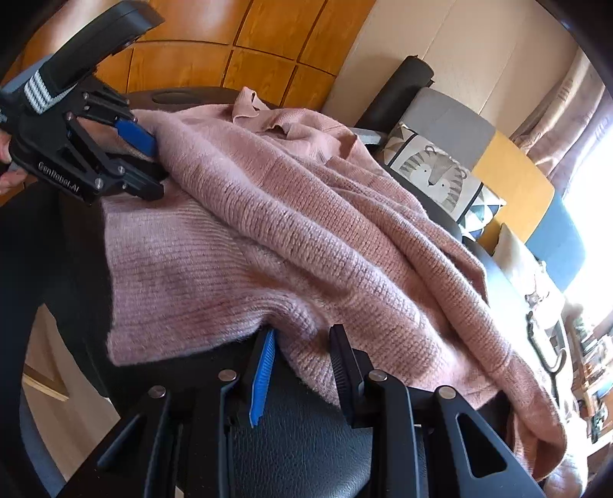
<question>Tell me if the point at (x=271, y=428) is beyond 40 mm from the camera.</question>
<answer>yep</answer>
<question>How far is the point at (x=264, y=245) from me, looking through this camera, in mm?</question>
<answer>141 mm</answer>
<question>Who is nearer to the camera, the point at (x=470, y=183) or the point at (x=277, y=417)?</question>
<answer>the point at (x=277, y=417)</answer>
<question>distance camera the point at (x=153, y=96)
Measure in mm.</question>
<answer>412 mm</answer>
